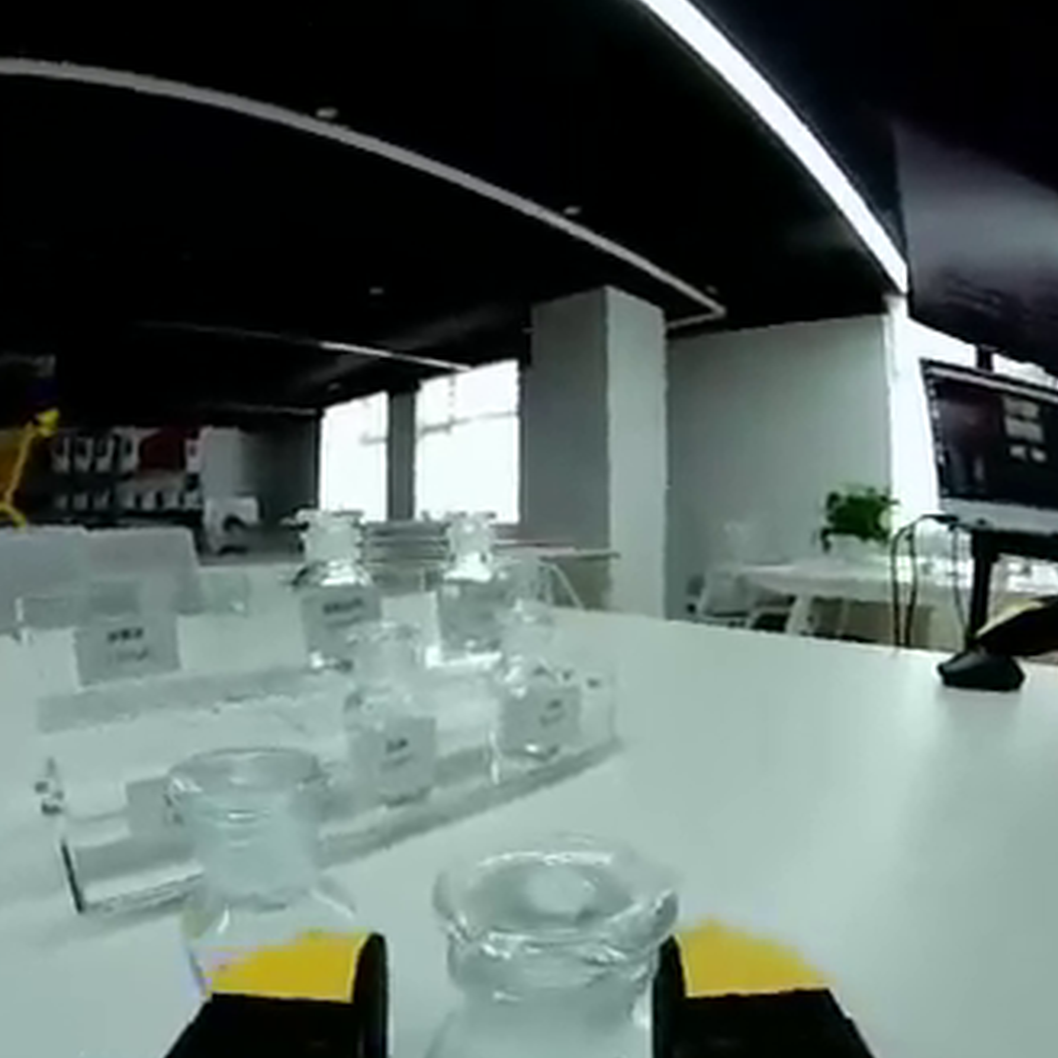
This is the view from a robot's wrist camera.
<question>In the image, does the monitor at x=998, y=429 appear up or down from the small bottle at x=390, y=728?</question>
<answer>up</answer>
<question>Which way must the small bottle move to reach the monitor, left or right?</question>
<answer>right</answer>
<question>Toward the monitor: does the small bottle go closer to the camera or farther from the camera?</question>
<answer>farther</answer>
